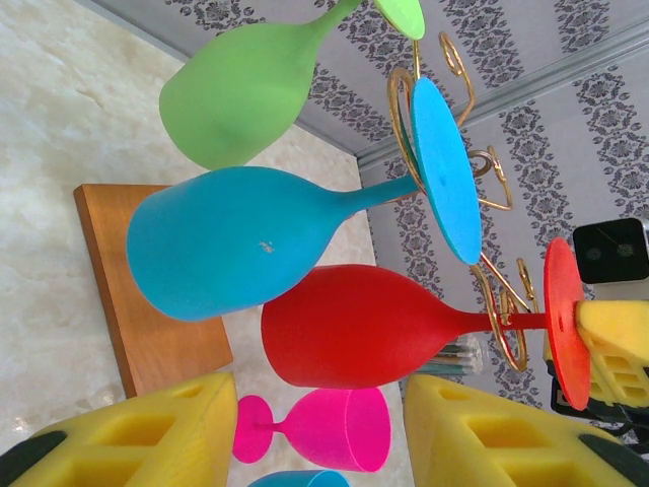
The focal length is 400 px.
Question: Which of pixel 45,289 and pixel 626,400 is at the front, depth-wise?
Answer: pixel 626,400

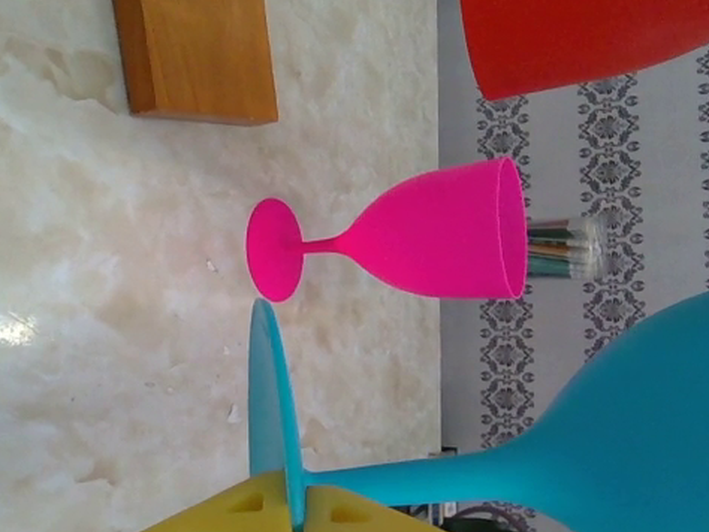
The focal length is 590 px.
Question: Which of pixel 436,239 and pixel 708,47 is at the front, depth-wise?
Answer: pixel 436,239

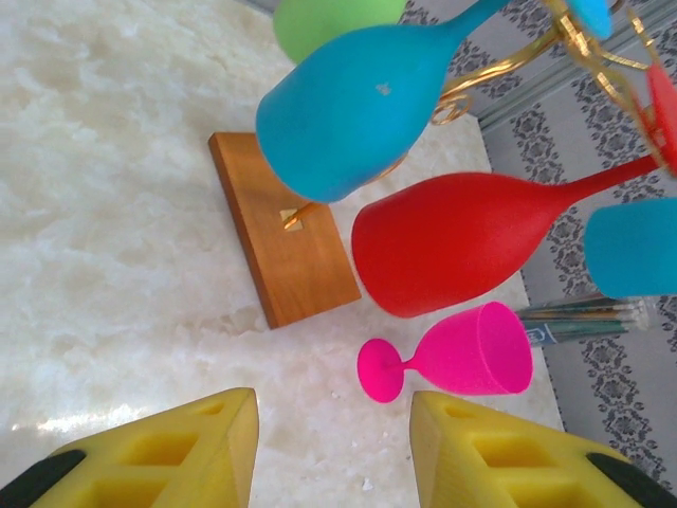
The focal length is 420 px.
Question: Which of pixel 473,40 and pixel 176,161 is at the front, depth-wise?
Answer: pixel 176,161

